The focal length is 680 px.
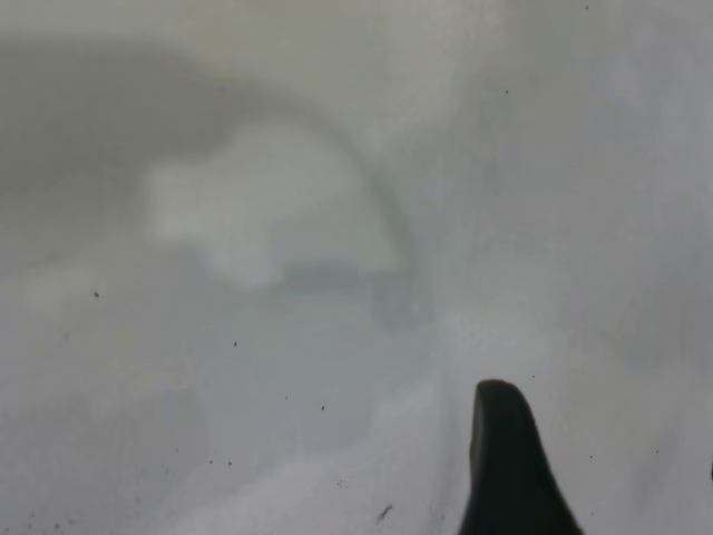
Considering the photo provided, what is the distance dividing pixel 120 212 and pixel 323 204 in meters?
0.05

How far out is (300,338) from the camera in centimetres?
19.6

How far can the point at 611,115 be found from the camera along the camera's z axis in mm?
230

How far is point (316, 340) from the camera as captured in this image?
7.81 inches

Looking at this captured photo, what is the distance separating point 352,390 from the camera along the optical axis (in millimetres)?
208

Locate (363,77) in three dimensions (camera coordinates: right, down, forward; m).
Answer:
(0.000, -0.055, 0.189)

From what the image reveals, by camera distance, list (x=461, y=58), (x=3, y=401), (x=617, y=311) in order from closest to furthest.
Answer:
(x=3, y=401), (x=461, y=58), (x=617, y=311)

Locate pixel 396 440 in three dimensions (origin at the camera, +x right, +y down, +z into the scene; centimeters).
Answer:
(1.0, 5.3, 21.8)

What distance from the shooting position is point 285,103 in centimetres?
18.1

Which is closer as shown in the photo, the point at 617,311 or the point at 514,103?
the point at 514,103

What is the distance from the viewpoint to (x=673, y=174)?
24.9 centimetres

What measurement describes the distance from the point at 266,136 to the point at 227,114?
0.038 ft

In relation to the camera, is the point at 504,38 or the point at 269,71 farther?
the point at 504,38

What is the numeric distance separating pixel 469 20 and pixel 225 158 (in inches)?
3.27

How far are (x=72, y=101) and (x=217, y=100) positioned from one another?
0.110 ft

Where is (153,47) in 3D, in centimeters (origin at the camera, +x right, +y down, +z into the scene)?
(-5.0, -5.5, 16.4)

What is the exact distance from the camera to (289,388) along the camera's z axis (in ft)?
0.65

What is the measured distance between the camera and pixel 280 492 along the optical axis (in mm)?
203

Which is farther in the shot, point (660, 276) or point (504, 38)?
point (660, 276)

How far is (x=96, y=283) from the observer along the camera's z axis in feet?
0.56

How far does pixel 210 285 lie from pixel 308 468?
2.57 inches

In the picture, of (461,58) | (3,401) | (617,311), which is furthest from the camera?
(617,311)

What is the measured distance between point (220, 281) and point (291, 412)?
1.80 inches
